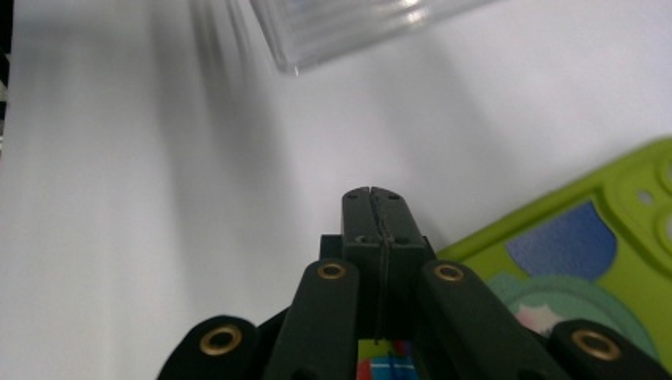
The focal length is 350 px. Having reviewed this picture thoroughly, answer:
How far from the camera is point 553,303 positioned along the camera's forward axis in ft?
0.274

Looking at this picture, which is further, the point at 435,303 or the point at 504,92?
the point at 504,92

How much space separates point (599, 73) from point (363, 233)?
126 millimetres

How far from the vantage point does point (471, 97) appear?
137 millimetres

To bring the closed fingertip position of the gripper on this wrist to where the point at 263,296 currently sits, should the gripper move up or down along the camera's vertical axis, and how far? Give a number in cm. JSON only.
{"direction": "down", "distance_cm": 2.9}

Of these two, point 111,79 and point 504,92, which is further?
point 111,79

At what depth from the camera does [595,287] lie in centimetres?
8.4

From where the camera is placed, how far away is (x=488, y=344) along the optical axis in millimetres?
51

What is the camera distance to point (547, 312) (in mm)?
83

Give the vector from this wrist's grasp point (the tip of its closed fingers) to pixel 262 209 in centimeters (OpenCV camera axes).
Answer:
(-3.6, 0.1, 1.7)

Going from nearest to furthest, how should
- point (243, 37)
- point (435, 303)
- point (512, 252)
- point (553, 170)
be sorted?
point (435, 303), point (512, 252), point (553, 170), point (243, 37)

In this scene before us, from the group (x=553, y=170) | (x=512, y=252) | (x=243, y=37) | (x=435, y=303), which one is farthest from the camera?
(x=243, y=37)

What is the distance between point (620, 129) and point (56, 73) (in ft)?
0.832

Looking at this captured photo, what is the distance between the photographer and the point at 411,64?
14.8 cm

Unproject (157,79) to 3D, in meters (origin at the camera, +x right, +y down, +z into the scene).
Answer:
(-0.084, -0.052, 0.163)

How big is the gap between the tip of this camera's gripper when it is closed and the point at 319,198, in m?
0.022

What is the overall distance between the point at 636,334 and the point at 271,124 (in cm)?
13.1

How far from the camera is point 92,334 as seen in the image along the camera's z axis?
118mm

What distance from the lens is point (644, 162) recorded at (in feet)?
0.378

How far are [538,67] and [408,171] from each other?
0.234ft

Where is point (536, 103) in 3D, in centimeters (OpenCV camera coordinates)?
(7.8, -3.3, 13.3)

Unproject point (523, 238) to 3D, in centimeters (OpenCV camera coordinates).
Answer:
(5.0, 1.3, 9.0)

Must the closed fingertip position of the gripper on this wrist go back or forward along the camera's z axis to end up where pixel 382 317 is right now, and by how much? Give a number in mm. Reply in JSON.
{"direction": "back", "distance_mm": 37}

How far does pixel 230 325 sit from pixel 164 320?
0.074 metres

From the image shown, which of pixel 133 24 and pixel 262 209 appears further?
pixel 133 24

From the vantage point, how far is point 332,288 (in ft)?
0.211

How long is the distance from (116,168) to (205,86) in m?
0.052
